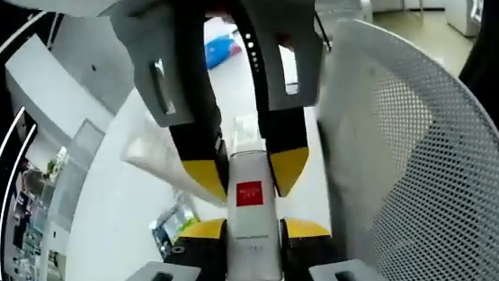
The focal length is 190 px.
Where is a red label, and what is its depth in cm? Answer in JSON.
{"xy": [249, 191], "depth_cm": 10.9}
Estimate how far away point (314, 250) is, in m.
0.069
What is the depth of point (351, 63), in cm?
18.6
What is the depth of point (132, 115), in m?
0.802
